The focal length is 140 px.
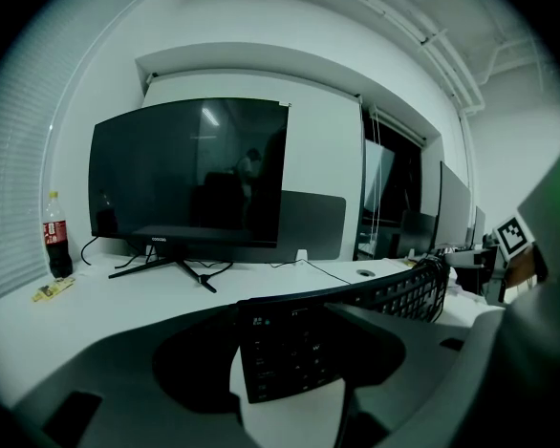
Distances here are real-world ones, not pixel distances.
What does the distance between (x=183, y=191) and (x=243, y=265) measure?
29.2 cm

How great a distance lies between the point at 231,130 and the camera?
0.299 metres

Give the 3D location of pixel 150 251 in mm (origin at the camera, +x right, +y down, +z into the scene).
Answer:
(-407, 82, 360)

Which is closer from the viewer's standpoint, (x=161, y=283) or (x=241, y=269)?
(x=161, y=283)

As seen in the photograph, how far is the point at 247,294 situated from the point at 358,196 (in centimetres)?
77.7

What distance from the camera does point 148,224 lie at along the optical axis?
308 millimetres

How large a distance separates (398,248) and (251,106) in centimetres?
82.3

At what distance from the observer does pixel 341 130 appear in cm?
70.9

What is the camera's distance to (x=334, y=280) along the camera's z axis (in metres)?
0.396

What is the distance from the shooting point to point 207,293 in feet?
0.942

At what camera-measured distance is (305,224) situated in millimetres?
488

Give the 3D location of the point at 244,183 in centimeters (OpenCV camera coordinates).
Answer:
(-8.3, -9.4, 32.6)

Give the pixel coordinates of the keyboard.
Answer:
(396, 291)

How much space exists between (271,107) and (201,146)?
192 millimetres

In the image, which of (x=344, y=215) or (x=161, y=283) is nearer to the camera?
(x=161, y=283)

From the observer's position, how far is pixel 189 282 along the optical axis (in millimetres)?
321

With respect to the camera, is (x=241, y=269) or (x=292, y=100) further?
(x=292, y=100)

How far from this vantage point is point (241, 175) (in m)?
0.322
